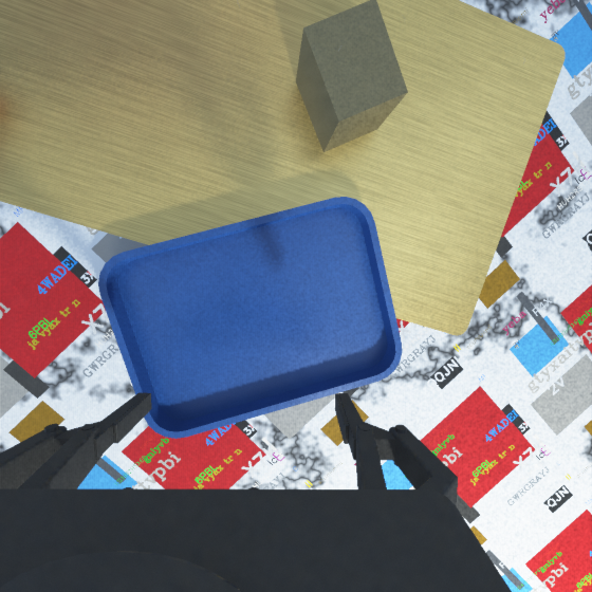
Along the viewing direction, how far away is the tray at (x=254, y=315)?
22.9 cm
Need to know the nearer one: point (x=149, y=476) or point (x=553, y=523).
point (x=149, y=476)
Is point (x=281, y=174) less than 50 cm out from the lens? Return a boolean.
true
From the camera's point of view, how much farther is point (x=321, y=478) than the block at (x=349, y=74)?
8.4 cm
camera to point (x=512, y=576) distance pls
28.1 cm
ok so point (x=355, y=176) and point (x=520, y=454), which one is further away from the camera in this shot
point (x=520, y=454)
